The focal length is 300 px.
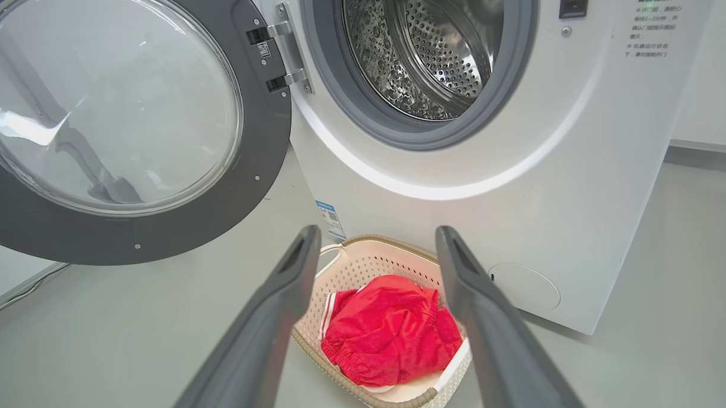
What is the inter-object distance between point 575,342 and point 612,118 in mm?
378

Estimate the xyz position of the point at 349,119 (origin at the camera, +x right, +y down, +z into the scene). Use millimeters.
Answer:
(-25, -142, 513)

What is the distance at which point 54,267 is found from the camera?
983 millimetres

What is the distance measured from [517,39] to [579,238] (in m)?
0.247

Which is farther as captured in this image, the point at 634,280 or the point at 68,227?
the point at 634,280

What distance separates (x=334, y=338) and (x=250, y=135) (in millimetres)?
357

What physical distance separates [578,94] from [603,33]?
55 mm

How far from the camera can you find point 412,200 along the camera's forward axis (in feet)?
1.639

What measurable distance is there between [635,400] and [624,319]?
0.464 feet

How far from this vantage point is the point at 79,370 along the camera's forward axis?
0.637 m

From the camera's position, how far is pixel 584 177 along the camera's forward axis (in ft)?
1.061

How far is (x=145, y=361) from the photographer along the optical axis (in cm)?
62.4

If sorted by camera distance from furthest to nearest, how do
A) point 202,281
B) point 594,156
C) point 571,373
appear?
point 202,281 > point 571,373 > point 594,156

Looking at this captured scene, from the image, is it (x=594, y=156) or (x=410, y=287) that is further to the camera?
(x=410, y=287)

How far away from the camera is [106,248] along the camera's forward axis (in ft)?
1.305

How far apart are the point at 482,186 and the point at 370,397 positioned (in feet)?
1.034

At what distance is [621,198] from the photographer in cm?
31.0

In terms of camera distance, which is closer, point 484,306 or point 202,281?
point 484,306

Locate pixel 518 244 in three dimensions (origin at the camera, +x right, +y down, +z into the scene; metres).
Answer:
(0.227, 0.060, 0.426)

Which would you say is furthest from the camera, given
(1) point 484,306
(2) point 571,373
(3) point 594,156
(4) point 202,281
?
(4) point 202,281

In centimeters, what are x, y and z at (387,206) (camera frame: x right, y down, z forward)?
(4.3, 0.4, 55.2)

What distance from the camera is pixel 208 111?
0.434m

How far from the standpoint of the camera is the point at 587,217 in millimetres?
345
